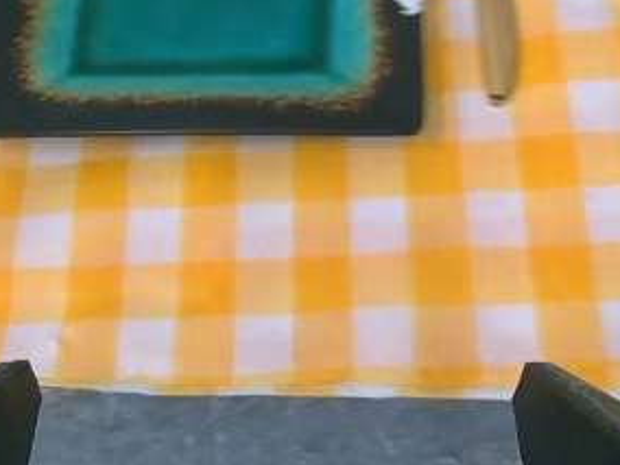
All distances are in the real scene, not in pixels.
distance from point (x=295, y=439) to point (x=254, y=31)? Roughly 19.0 centimetres
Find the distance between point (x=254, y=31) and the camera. Roughly 40.5 centimetres
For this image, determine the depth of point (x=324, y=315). Roughly 35.8 centimetres
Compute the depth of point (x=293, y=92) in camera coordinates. Roughly 38.8 centimetres
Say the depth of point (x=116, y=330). Roughly 36.2 centimetres
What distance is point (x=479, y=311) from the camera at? Roughly 35.5 centimetres
